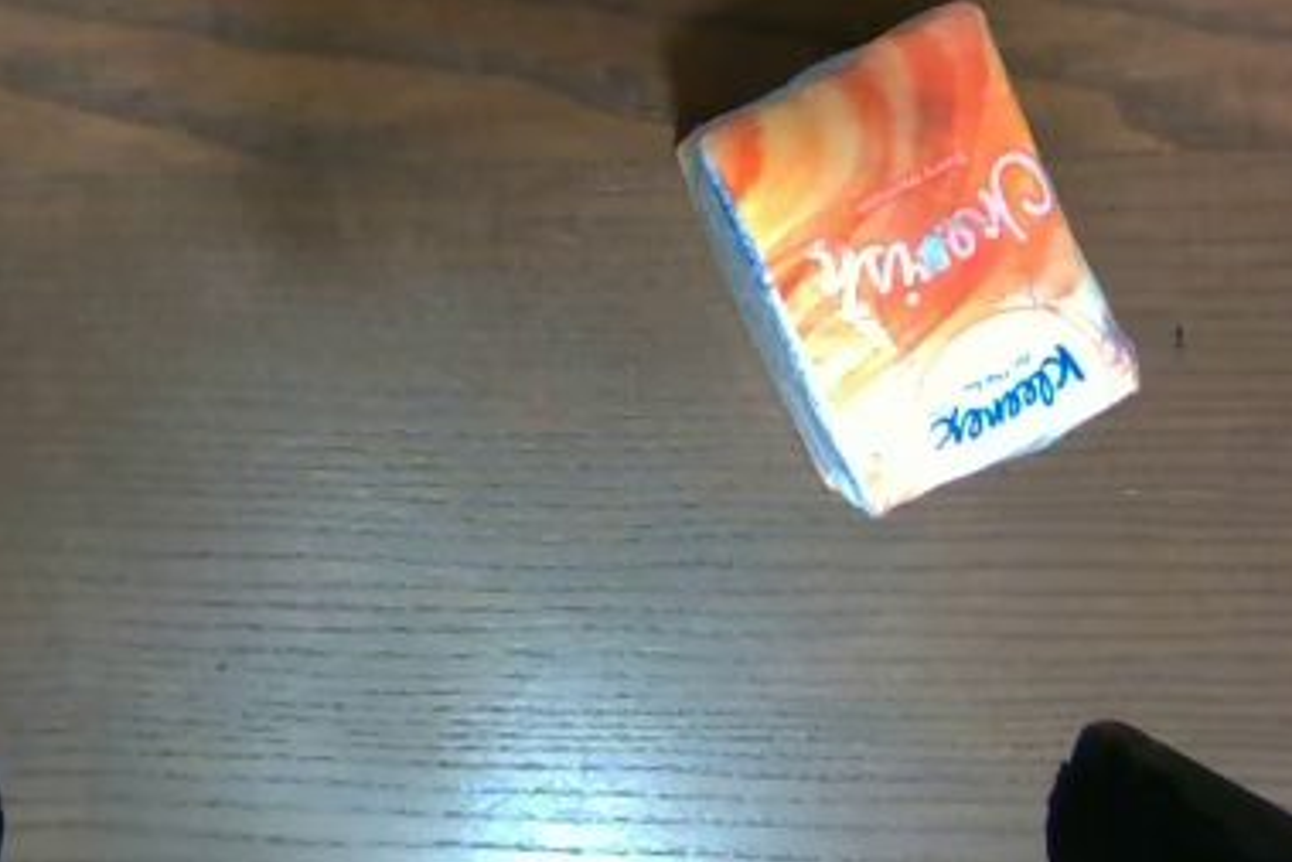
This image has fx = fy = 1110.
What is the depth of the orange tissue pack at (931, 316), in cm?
18.5
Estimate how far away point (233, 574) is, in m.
0.217
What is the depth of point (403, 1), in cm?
20.2
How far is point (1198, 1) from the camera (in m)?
0.206
